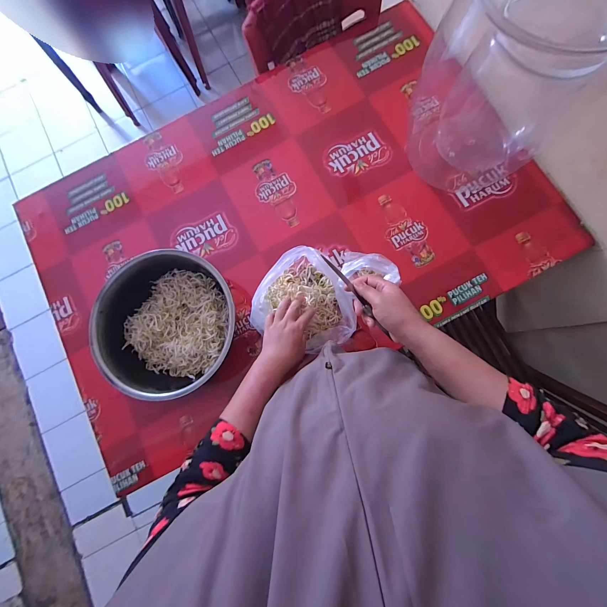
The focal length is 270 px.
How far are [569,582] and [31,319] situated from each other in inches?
85.57

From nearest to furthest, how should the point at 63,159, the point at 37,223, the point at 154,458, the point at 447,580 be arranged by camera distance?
the point at 447,580 < the point at 154,458 < the point at 37,223 < the point at 63,159

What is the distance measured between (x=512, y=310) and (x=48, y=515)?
222.4cm

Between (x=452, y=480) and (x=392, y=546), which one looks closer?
(x=392, y=546)

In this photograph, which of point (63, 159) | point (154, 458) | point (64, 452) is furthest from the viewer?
point (63, 159)

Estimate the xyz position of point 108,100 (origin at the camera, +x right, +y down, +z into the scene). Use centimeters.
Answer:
(-110.8, -115.7, 155.5)

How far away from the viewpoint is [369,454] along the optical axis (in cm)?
21.7

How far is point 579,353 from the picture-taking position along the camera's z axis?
0.802m

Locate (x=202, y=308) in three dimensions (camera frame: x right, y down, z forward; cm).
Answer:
(-22.8, 1.1, 61.7)

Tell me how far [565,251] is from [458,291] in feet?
0.838

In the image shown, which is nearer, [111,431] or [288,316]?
[288,316]

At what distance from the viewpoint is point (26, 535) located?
127.7cm

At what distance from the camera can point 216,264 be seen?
68.1cm

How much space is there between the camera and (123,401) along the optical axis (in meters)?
0.633

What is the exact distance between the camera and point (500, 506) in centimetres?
17.5

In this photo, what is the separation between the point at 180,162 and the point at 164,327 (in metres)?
0.441

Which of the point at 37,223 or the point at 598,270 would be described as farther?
the point at 37,223

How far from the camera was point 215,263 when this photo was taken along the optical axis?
680mm

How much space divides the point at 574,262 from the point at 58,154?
2413mm

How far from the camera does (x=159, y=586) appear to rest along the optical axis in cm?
19.5

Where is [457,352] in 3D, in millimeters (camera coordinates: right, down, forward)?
(202, 64, 359)

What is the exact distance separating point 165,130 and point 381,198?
61.0cm

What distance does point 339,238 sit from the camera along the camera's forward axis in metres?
0.664
